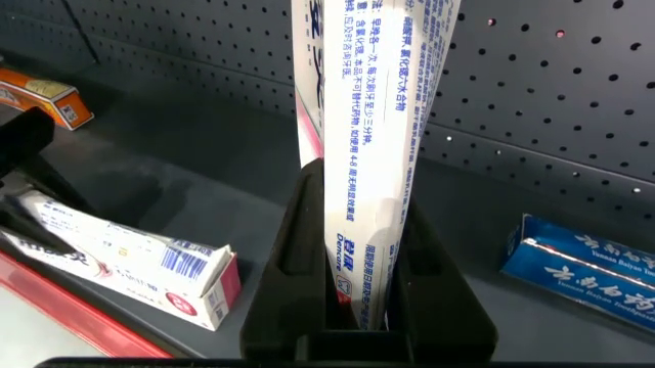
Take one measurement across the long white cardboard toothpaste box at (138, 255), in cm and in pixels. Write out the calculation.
Physical span ≈ 18.8 cm
Endpoints: (27, 211), (237, 295)
Span in pixels = √((237 - 27)² + (295 - 211)²) = 226 px
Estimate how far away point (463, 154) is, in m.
0.388
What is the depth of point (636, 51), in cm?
26.7
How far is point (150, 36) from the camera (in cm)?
46.9
